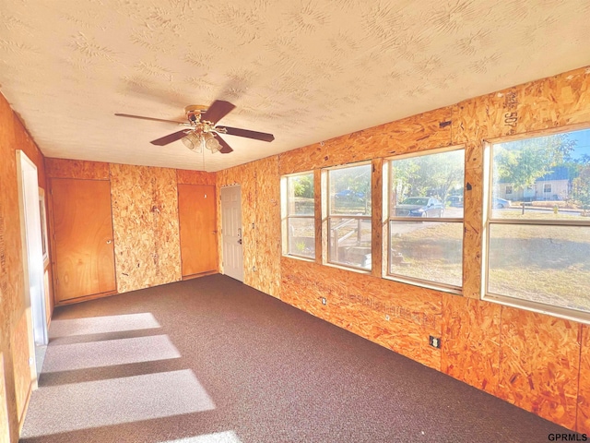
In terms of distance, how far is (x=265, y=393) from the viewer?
7.34 feet

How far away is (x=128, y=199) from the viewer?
16.7 ft

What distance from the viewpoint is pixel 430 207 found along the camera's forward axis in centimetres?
264

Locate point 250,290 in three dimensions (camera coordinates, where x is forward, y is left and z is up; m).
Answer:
(5.10, 0.88, -1.35)

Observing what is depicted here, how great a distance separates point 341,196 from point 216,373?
2.52m

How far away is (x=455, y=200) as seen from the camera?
245 cm

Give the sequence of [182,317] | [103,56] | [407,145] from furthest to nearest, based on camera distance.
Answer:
[182,317]
[407,145]
[103,56]

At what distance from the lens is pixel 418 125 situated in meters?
2.59

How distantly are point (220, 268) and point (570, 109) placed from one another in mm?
6206

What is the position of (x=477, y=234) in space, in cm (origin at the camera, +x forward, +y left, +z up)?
(224, -157, -12)

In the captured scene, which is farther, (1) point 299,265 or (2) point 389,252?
(1) point 299,265

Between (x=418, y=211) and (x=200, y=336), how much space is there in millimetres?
2994

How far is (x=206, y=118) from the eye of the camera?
6.64ft

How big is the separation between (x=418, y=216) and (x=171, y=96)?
8.38ft

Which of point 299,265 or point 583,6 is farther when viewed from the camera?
point 299,265

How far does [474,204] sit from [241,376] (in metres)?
2.64

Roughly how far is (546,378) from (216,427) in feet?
8.08

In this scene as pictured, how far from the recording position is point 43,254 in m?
3.62

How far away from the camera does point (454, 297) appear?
2402 mm

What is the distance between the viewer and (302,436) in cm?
181

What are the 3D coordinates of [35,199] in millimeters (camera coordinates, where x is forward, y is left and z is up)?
(3246, 3247, 271)

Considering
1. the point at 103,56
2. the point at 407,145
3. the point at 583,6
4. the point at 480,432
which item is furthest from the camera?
the point at 407,145

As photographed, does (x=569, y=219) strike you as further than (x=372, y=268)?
No
